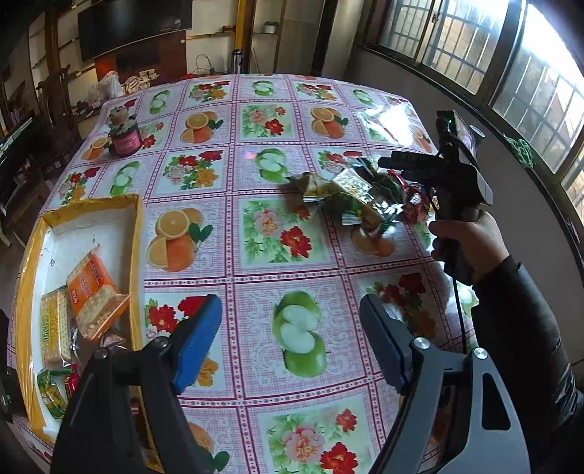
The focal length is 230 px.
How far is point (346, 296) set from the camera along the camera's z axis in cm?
22.7

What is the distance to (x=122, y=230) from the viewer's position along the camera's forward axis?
0.749 ft

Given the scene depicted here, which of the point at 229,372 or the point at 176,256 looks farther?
the point at 176,256

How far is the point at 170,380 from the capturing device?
5.6 cm

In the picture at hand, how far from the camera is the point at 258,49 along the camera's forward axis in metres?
1.538

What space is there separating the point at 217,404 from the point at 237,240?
0.172m

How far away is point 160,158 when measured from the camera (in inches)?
12.34

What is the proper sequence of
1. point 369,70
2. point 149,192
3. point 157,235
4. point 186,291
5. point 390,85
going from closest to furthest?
point 186,291 < point 157,235 < point 149,192 < point 390,85 < point 369,70

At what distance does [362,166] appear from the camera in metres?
0.348

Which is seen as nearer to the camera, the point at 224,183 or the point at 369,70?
the point at 224,183

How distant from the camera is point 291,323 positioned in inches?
8.01

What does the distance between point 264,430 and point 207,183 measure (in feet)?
0.984

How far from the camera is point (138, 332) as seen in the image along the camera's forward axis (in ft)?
0.502

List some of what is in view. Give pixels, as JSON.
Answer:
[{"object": "orange cracker packet", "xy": [91, 288]}]

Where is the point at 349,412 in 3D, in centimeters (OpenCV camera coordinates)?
(5.6, 15.9, 15.8)

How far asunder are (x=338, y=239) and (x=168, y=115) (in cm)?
41.9

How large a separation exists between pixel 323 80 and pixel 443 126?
1.332 ft

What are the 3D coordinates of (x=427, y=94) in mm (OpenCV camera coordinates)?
(854, -903, 973)
